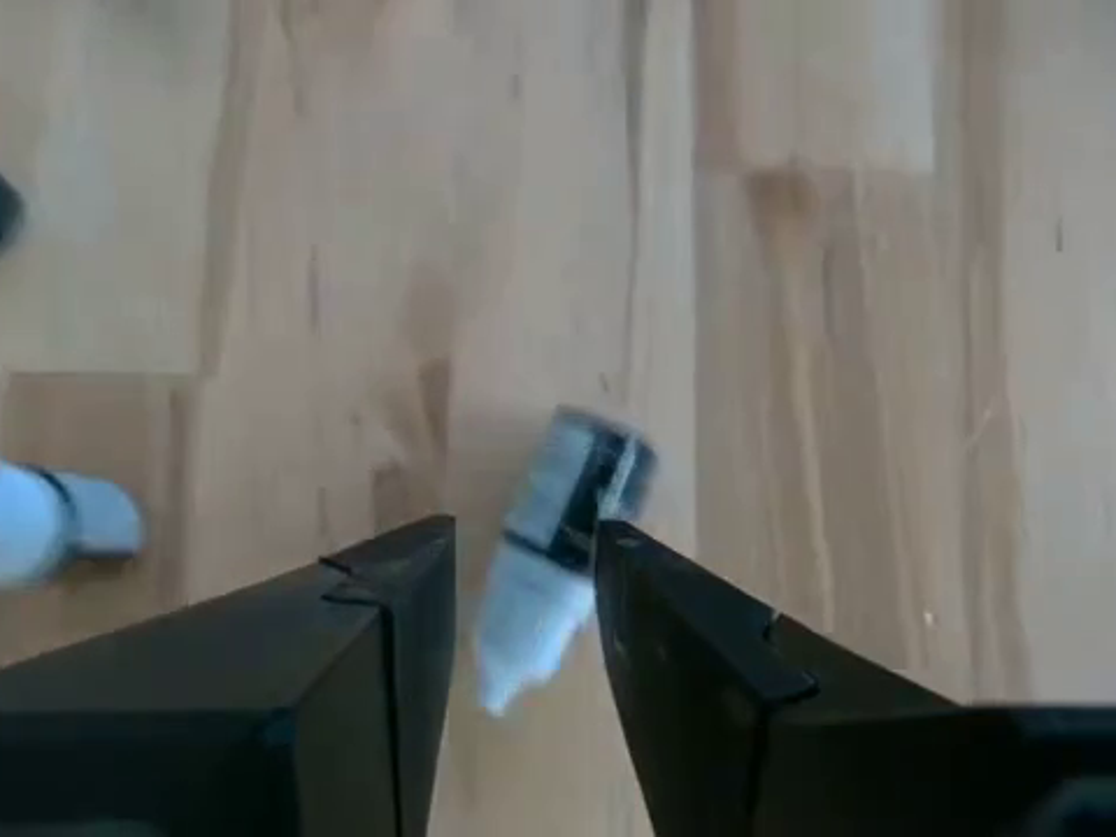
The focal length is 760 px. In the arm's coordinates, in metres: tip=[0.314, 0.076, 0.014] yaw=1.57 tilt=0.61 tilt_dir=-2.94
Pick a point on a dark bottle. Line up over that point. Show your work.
Dark bottle: at (570, 487)
Where the gripper would land: (537, 553)
Gap right in the image ≈ 0.005 m
Gap up in the image ≈ 0.010 m
Image right, in the arm's axes = (cos(yaw), sin(yaw)) = (cos(1.57), sin(1.57)) = (0.001, 1.000)
Image up, in the arm's axes = (-sin(yaw), cos(yaw)) = (-1.000, 0.001)
Move = gap right × image right + gap up × image up = 0.005 × (0.001, 1.000) + 0.010 × (-1.000, 0.001) = (-0.010, 0.005) m
Goal = tip + move = (0.314, 0.076) + (-0.010, 0.005) = (0.304, 0.081) m
Distance to move = √((-0.010)² + 0.005²) = 0.011 m
Lined up before the move (within 0.02 m)? 0.011 < 0.02, so yes
